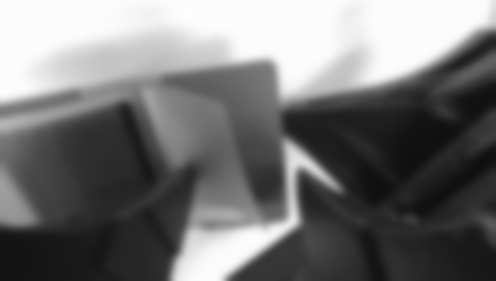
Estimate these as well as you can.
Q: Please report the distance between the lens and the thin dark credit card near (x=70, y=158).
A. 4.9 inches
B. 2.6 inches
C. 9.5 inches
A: A
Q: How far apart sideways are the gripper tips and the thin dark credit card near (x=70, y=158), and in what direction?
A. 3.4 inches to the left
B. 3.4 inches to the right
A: A
